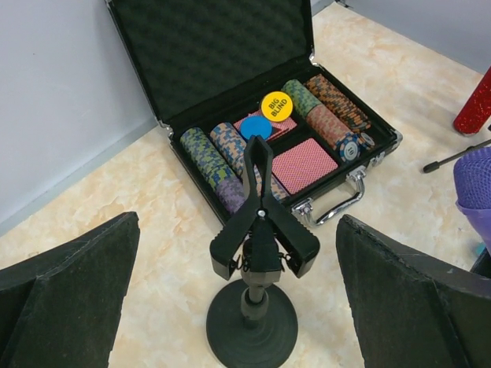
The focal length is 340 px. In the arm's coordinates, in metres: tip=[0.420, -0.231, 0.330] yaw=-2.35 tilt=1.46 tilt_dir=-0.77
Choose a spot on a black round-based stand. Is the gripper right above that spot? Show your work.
Black round-based stand: at (249, 344)
Going straight down, the gripper lands at: (235, 236)
Gap right in the picture ~ -0.001 m
Gap up in the picture ~ -0.008 m
Picture right, in the arm's axes = (cos(yaw), sin(yaw)) = (cos(-2.35), sin(-2.35)) = (-0.703, -0.711)
Picture up, in the arm's axes = (-sin(yaw), cos(yaw)) = (0.711, -0.703)
Move = gap right * picture right + gap up * picture up = -0.001 * (-0.703, -0.711) + (-0.008) * (0.711, -0.703) = (-0.005, 0.006) m
Goal = tip + move = (0.420, -0.231) + (-0.005, 0.006) = (0.415, -0.225) m
Distance to move = sqrt((-0.005)**2 + 0.006**2) = 0.008 m
Lined up (within 0.02 m)? 0.008 < 0.02, so yes
